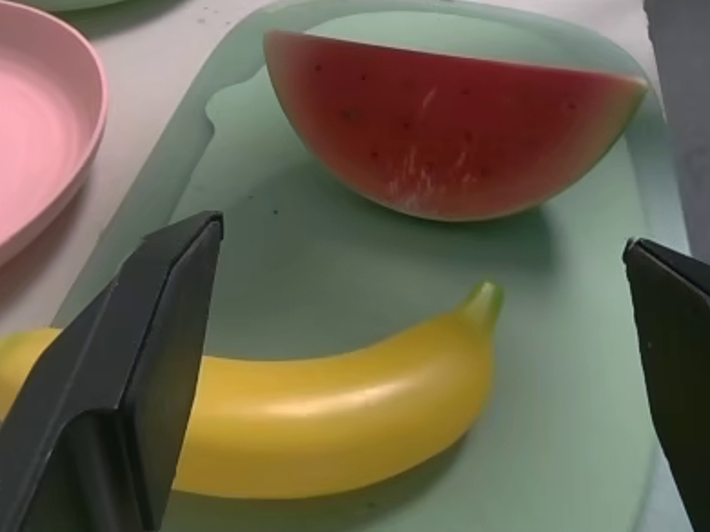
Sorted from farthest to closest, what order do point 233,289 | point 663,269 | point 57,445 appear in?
point 233,289 > point 663,269 > point 57,445

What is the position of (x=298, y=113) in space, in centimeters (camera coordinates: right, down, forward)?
(-1.9, -5.3, 24.5)

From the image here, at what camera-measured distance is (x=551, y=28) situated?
36.3 centimetres

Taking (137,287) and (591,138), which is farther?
(591,138)

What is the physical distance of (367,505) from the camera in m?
0.204

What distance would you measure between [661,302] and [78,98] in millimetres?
257

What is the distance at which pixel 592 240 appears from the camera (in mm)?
266

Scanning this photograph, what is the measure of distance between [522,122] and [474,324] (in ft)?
0.211

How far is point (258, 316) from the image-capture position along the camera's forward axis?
0.244 meters

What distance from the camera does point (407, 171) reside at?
23.9cm

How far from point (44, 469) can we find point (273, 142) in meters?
0.238

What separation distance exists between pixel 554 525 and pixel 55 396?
15.6 cm

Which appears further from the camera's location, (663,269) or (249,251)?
(249,251)

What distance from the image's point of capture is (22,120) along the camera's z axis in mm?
298

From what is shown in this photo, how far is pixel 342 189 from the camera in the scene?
0.283 meters

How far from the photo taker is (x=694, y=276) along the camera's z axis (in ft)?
0.340

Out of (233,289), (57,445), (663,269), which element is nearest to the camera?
(57,445)

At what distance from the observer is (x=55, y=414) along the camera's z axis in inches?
3.13

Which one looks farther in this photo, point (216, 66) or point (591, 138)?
point (216, 66)

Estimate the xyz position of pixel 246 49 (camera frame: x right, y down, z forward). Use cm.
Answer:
(-5.3, -10.6, 34.4)

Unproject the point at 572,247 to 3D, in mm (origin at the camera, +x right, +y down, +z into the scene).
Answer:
(80, -7, 264)

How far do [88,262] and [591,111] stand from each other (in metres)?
0.180
